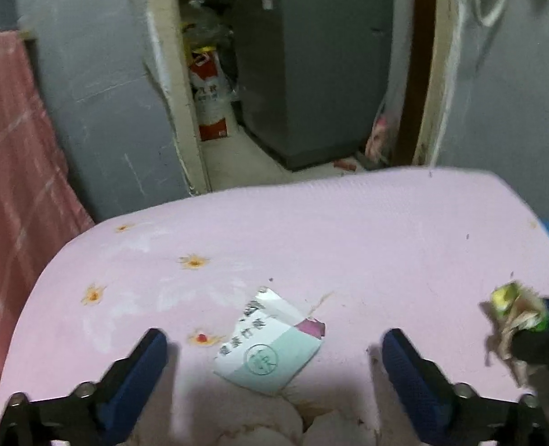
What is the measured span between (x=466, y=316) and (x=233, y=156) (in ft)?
4.059

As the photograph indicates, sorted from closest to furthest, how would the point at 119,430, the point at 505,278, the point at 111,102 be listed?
the point at 119,430
the point at 505,278
the point at 111,102

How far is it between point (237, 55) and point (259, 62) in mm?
256

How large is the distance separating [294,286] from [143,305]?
3.24 inches

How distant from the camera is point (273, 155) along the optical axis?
3.899ft

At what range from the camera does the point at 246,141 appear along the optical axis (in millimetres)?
1363

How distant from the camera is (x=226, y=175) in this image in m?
1.148

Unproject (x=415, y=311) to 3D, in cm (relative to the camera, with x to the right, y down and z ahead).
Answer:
(7.3, 4.4, 12.4)

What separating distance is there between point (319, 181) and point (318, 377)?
0.148 metres

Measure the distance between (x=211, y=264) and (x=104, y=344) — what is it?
76mm

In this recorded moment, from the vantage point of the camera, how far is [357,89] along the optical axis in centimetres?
94.9

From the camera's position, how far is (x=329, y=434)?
8.6 centimetres

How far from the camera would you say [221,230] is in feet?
0.575

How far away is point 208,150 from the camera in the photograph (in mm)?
1327

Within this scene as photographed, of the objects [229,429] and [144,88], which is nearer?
[229,429]

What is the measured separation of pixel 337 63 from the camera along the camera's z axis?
85.1cm

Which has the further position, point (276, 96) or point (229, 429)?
point (276, 96)

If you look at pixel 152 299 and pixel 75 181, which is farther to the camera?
pixel 75 181

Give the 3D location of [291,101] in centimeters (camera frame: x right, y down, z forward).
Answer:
(5.9, -42.3, 89.7)

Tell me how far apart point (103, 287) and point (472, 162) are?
977mm

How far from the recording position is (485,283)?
12.8 cm

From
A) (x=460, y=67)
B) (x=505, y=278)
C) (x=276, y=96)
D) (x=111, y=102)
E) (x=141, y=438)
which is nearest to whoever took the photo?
(x=141, y=438)

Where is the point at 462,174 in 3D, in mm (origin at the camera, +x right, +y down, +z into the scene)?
(175, -51, 213)
